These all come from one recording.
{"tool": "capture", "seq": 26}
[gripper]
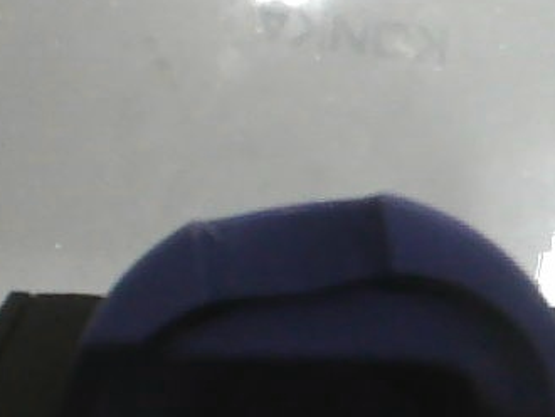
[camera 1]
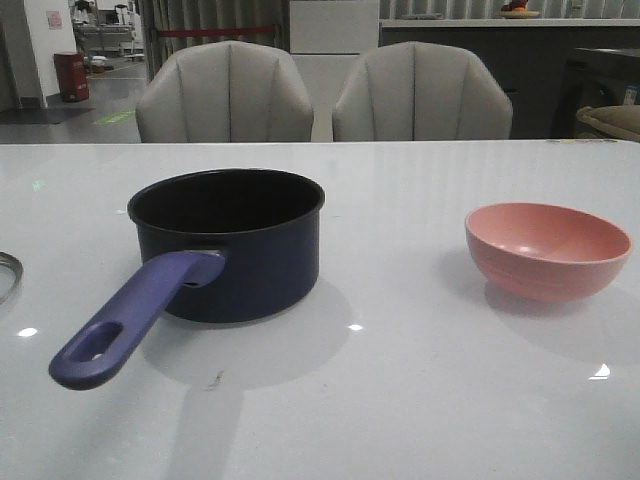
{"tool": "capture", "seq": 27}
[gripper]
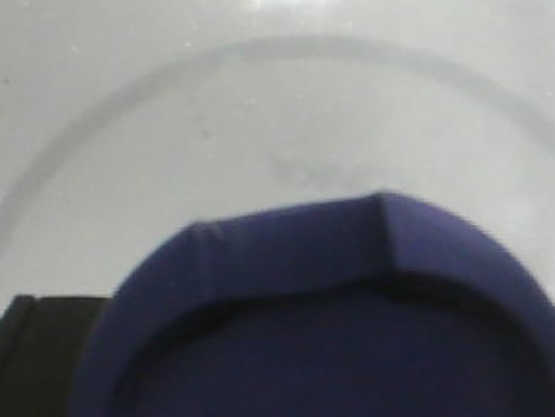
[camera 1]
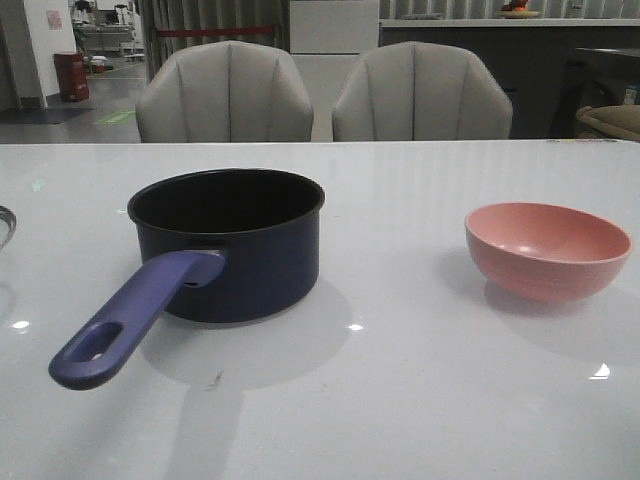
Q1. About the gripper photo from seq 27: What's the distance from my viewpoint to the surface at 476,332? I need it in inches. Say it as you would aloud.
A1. Three inches

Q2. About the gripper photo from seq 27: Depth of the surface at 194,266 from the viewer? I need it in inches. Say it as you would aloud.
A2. Three inches

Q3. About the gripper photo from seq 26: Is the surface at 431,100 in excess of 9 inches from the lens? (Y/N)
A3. N

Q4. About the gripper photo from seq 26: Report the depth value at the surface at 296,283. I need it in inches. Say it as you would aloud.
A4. Three inches

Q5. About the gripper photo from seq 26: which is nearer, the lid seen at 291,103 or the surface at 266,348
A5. The surface at 266,348

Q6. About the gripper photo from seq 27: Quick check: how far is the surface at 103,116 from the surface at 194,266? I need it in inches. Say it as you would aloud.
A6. Five inches

